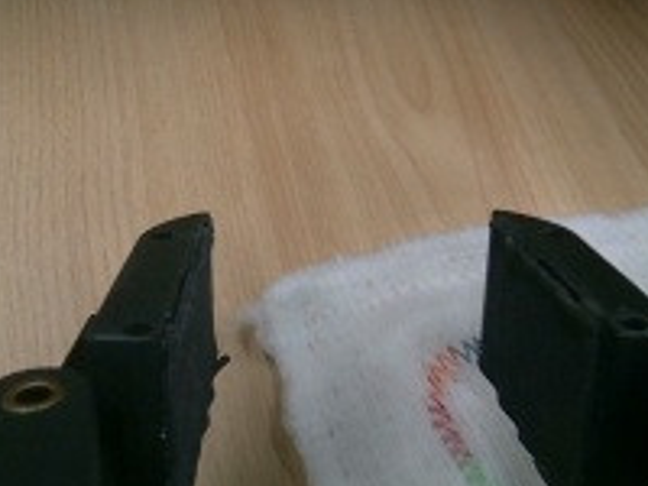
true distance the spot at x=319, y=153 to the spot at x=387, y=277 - 3.4 centimetres
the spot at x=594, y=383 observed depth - 7.3 centimetres
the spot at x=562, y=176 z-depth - 16.9 centimetres
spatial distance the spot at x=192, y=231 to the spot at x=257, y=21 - 10.6 centimetres
